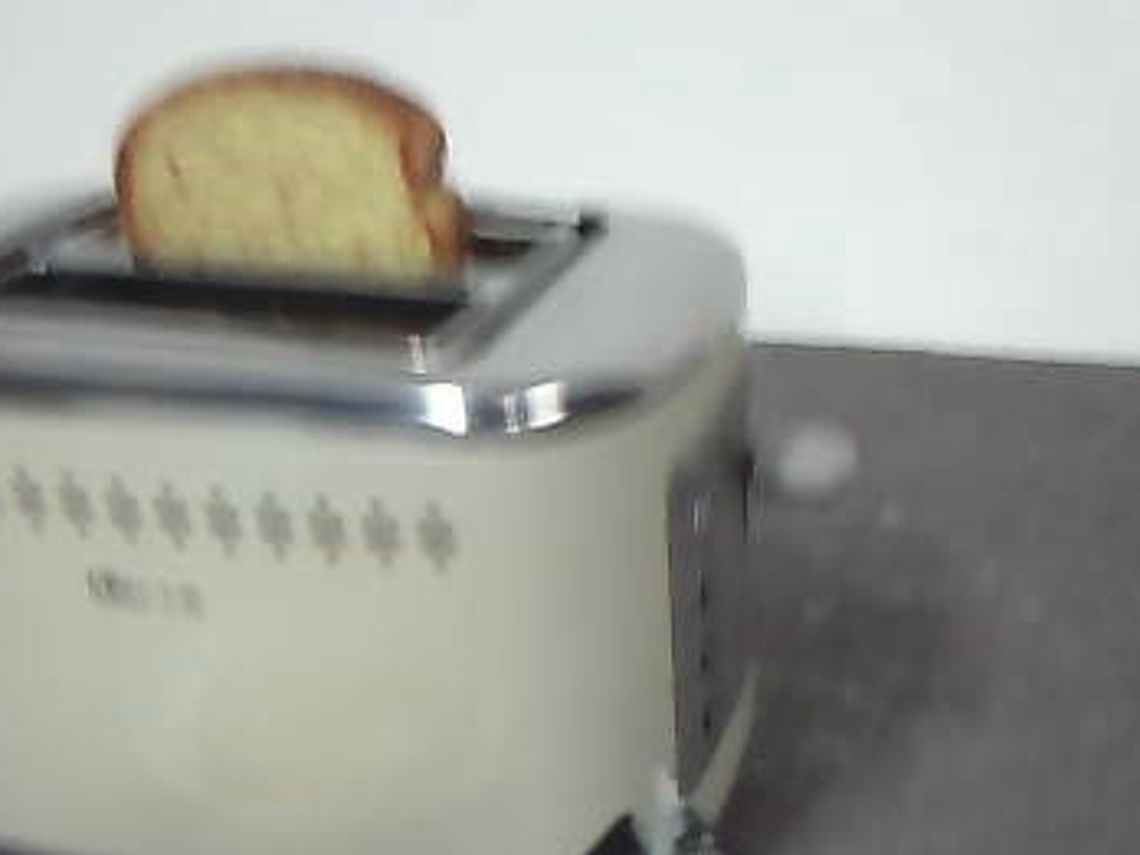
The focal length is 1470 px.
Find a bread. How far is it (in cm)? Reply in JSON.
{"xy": [260, 168], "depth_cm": 39.8}
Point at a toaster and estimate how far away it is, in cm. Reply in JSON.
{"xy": [312, 594], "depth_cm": 35.4}
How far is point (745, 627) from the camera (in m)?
0.439
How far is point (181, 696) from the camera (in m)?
0.384
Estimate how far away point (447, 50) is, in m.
0.789
